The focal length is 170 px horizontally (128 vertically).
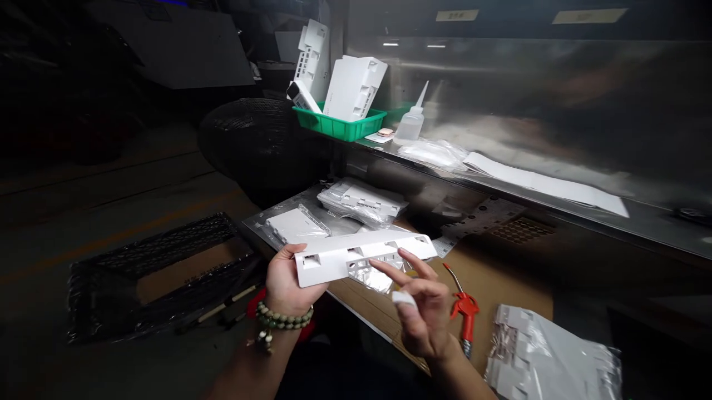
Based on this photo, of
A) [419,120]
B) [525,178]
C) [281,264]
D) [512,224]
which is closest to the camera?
[281,264]

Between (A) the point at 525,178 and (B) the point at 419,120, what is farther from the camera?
(B) the point at 419,120

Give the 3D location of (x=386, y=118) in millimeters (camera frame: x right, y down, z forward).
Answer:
(111, -368, 585)

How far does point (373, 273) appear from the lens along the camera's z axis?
1.958 ft

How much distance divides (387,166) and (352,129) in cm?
36.0

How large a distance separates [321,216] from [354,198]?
8.56 inches

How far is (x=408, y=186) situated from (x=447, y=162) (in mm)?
361

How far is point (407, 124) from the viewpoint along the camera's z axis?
0.47m

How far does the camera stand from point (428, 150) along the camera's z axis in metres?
0.46

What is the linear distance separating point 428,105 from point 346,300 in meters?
0.78

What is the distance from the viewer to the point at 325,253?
0.25 meters

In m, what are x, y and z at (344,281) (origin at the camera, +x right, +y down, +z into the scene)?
(-0.028, 0.337, 0.555)

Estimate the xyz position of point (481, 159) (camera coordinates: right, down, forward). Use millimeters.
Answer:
(328, -144, 447)

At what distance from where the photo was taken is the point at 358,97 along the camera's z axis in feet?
1.49

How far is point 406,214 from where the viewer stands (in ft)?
2.55

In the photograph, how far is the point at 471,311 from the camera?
49.7 cm

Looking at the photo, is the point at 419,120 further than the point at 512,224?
No

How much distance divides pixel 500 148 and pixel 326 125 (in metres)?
0.47

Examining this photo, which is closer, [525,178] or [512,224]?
[525,178]

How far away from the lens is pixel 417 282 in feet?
0.60

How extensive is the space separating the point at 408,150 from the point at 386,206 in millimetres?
286

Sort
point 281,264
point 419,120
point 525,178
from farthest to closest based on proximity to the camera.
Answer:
point 419,120
point 525,178
point 281,264

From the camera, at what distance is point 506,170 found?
41.4 centimetres
